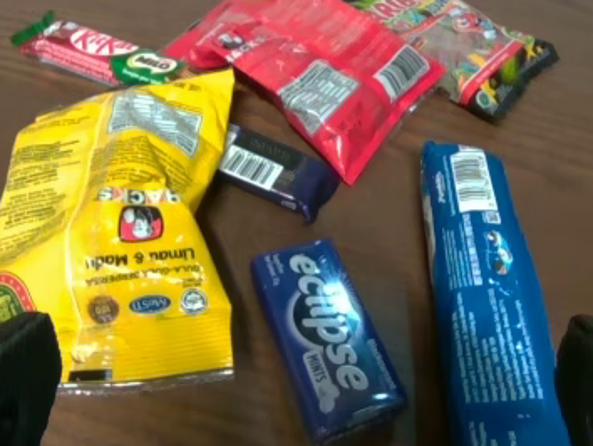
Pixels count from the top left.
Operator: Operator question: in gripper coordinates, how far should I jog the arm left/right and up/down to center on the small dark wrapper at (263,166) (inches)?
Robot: 0.8 left, then 2.3 down
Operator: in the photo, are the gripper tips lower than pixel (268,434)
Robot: no
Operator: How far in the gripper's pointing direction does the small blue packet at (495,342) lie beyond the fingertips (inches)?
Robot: 3.3
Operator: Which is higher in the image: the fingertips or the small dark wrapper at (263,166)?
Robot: the small dark wrapper at (263,166)
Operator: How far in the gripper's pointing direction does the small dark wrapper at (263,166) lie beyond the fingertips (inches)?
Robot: 7.0
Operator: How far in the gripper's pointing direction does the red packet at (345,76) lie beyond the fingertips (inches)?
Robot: 9.0
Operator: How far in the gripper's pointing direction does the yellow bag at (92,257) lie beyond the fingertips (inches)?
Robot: 3.7
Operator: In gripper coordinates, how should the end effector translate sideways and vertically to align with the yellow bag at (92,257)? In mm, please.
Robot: 78 left, then 53 down
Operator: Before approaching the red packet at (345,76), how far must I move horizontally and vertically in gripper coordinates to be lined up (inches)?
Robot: 0.9 right, then 1.1 down
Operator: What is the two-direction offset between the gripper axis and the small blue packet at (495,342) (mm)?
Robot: 73 right, then 85 down
